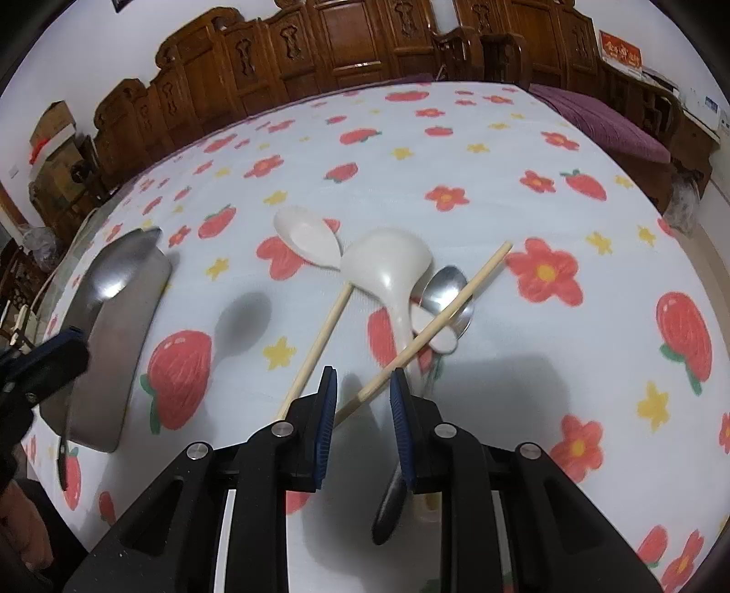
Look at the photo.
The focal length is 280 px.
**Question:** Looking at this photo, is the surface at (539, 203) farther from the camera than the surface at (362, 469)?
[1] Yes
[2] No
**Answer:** [1]

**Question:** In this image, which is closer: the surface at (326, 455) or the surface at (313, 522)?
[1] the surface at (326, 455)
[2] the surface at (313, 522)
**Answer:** [1]

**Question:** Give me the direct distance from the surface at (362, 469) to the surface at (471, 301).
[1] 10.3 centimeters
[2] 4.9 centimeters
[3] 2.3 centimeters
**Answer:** [1]

